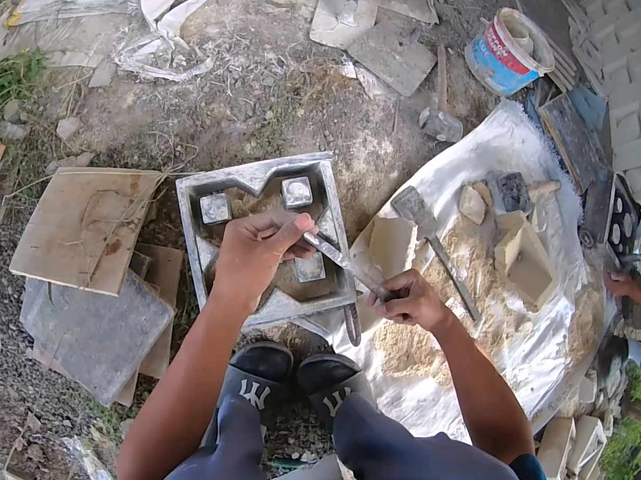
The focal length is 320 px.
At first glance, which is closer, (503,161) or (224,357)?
(224,357)

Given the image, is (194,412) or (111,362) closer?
(194,412)

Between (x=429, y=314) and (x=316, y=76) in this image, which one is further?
(x=316, y=76)

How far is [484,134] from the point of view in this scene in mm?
645

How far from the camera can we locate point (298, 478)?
1.664 feet

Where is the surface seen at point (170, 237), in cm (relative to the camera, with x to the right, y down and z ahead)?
(-27.8, -0.8, 54.8)

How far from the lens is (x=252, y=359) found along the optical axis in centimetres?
53.4

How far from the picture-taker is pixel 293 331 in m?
0.58

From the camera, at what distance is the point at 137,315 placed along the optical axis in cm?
45.9

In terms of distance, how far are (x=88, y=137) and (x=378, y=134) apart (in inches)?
24.22

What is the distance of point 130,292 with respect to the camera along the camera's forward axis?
460 millimetres

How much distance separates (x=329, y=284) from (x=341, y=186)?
203 mm

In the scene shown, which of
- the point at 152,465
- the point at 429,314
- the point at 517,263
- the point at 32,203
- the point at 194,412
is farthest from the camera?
the point at 517,263

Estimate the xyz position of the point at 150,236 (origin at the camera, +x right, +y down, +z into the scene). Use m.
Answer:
(-0.314, -0.012, 0.536)

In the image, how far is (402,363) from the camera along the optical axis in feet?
1.99

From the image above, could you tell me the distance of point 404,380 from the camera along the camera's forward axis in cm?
60.0

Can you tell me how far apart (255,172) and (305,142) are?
199 mm

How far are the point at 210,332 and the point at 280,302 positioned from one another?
15.4cm

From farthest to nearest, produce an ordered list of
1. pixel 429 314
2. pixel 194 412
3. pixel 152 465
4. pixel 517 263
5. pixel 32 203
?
pixel 517 263, pixel 32 203, pixel 429 314, pixel 194 412, pixel 152 465

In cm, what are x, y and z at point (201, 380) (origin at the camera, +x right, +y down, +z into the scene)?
(-12.3, 15.0, 29.9)

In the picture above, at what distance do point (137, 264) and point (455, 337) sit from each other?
524 millimetres

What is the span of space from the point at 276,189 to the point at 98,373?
0.46 meters

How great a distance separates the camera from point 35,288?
42.5 cm
